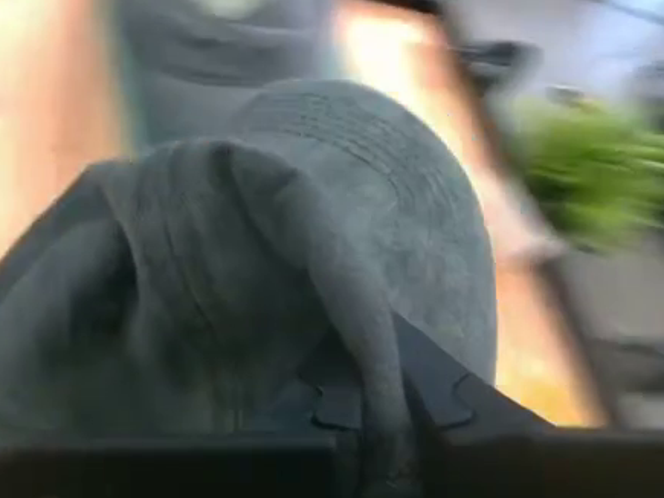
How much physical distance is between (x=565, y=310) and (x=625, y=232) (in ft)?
0.38

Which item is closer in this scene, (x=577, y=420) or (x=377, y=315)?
(x=377, y=315)

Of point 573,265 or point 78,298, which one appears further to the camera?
point 573,265

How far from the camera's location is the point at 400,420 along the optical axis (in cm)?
7.2

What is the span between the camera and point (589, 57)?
101.21 inches

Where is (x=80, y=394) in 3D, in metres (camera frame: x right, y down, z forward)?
(-0.060, 0.035, 0.116)

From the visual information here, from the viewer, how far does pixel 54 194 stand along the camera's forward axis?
0.32 metres

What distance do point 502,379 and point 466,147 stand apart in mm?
240

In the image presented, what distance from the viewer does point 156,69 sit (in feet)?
1.02

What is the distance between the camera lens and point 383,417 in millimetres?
72

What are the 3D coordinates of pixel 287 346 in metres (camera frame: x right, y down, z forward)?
(-0.010, 0.021, 0.106)

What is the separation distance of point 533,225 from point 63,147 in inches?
14.02

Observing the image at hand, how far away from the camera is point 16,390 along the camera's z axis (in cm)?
11.4

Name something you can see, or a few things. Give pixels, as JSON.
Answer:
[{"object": "grey hat", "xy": [295, 260]}]

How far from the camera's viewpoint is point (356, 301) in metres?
0.09

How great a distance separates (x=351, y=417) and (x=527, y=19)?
2895mm

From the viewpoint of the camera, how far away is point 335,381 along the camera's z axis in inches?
2.82
